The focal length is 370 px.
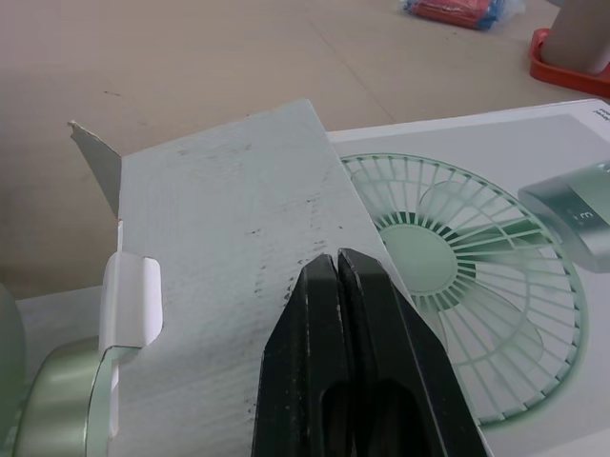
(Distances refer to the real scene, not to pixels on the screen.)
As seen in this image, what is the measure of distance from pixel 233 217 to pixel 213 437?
0.212ft

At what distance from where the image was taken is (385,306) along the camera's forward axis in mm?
70

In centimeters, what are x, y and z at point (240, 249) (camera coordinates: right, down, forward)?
(-2.0, 0.6, 11.4)

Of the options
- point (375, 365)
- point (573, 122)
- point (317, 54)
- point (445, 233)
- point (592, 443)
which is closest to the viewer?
point (375, 365)

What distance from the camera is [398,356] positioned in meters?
0.061

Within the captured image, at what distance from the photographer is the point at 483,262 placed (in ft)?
0.415

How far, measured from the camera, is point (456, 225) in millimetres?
137

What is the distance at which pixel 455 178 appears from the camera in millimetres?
155

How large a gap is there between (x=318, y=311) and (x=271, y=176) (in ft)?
0.234

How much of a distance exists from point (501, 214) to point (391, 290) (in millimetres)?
90

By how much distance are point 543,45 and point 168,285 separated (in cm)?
46.2

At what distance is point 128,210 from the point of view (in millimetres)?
135

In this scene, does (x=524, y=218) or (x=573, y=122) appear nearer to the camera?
(x=524, y=218)

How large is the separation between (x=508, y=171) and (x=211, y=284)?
0.131 m

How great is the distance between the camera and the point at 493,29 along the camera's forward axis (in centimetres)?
47.0

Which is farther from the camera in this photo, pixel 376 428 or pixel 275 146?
pixel 275 146

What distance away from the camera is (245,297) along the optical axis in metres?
0.104

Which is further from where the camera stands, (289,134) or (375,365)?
(289,134)

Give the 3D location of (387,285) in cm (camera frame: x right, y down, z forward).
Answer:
(1.7, 1.1, 7.6)

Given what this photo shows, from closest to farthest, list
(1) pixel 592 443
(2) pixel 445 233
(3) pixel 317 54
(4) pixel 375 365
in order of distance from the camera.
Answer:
(4) pixel 375 365, (1) pixel 592 443, (2) pixel 445 233, (3) pixel 317 54

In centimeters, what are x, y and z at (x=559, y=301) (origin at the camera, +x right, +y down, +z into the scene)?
(8.0, 2.3, 11.7)

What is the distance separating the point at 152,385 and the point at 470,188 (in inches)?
5.18

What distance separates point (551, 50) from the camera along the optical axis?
1.278 ft
